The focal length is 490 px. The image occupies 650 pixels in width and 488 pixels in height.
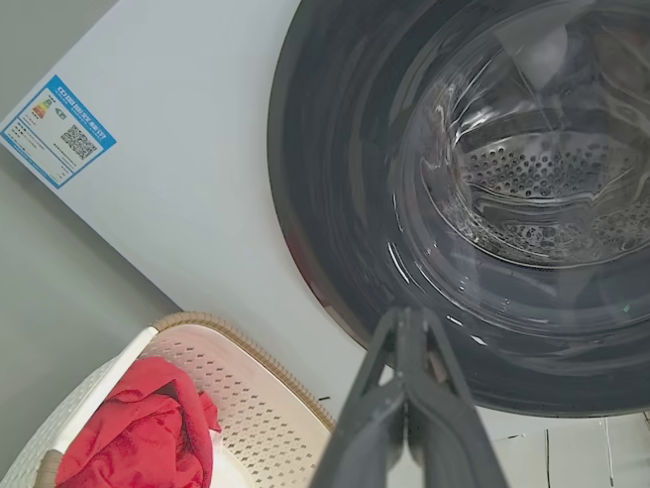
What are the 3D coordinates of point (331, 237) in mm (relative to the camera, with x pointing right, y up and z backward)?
(7, 5, -436)

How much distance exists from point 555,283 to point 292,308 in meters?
0.278

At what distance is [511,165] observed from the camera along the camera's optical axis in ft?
1.406

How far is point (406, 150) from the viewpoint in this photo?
411 mm

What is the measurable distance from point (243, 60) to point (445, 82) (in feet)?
0.509

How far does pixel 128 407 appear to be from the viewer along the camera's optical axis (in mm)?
410

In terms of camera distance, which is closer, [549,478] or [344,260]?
[344,260]

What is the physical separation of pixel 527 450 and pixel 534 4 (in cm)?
139.7

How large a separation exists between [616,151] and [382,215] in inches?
8.11

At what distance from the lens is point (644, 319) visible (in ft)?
1.358

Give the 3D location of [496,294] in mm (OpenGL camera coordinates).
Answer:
(173, -49, -467)

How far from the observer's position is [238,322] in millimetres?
573

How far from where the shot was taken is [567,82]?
368 mm

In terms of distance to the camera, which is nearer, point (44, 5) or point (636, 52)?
point (636, 52)

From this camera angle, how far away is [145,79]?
438 mm

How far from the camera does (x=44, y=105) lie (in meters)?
0.487

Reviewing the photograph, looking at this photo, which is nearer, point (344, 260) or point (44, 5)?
point (344, 260)

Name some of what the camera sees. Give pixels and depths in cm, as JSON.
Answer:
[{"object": "laundry basket", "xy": [262, 425], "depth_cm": 55.0}]
